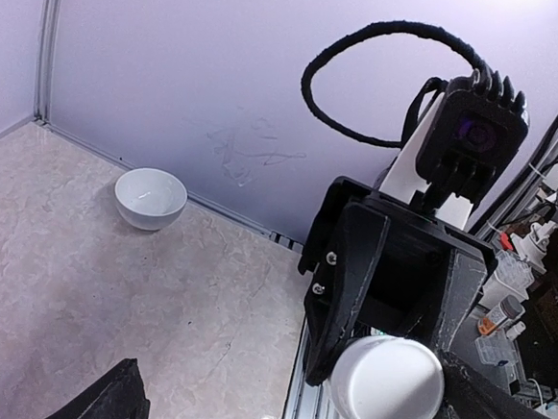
(1) Relative to the surface at x=23, y=269, how far back does the surface at x=84, y=165 sit?
Solution: ~20.3 cm
(2) Relative to the surface at x=457, y=175, how far back does the surface at x=242, y=338 sit?
Solution: ~30.4 cm
(3) Which is further into the scene, the surface at x=414, y=73 or the surface at x=145, y=326?
Solution: the surface at x=414, y=73
(4) Let me know whether the surface at x=307, y=342 is farther from the camera than 90 cm. (Y/N)
Solution: N
